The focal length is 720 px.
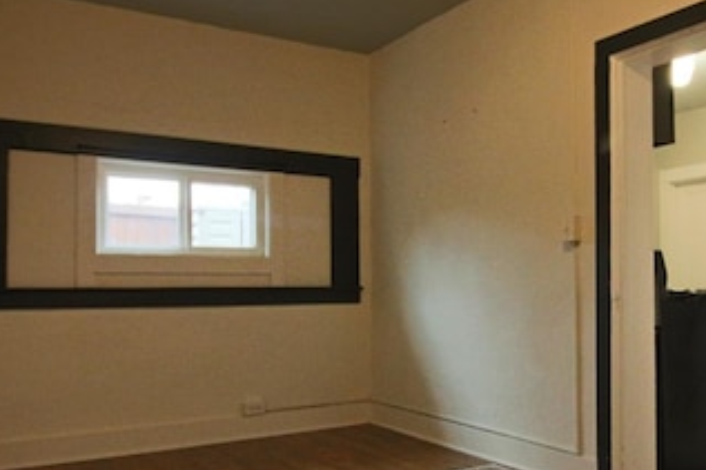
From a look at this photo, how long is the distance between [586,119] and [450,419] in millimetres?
1960

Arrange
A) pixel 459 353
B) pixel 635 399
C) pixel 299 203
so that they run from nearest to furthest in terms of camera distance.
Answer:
pixel 635 399, pixel 459 353, pixel 299 203

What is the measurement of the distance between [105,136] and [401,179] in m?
1.76

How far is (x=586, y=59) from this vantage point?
330 cm

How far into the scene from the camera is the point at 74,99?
447cm

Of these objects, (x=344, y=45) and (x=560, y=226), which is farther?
(x=344, y=45)

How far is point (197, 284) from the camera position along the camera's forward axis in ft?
15.3

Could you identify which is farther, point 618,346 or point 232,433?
point 232,433

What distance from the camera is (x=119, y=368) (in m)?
4.42

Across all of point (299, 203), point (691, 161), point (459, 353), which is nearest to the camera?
point (459, 353)

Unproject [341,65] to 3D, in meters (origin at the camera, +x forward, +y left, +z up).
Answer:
(5.19, 0.05, 1.17)

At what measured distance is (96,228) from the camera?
447cm

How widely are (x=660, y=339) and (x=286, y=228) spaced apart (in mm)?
2634

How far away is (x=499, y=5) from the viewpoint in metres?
3.91

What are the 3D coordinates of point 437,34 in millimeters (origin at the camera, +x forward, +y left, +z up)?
(4465, -537, 1216)

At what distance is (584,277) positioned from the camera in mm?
3255

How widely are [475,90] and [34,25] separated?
2.45 meters

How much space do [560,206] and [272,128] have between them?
7.27 feet

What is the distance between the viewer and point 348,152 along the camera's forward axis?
17.0 feet

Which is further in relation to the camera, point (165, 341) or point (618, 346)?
point (165, 341)

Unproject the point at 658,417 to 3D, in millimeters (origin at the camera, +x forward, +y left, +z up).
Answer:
(3130, -1428, -855)

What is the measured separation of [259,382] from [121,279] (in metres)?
1.03

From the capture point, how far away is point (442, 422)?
4284 millimetres
